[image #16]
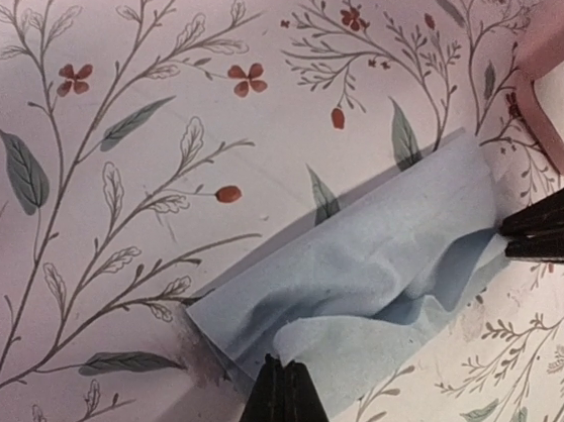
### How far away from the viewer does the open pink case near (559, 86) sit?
~6.9 inches

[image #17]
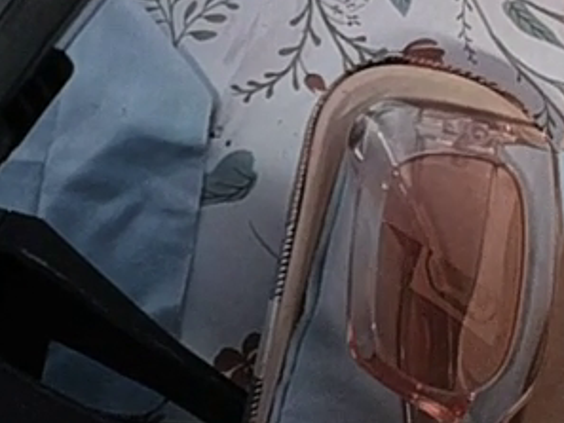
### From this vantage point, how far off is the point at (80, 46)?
~7.3 inches

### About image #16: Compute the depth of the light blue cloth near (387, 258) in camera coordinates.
~4.5 inches

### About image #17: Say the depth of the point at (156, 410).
~6.2 inches

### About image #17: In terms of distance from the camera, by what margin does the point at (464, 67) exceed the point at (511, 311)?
~1.7 inches

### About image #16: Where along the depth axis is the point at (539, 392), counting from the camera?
~5.7 inches

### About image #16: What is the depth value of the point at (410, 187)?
~4.8 inches

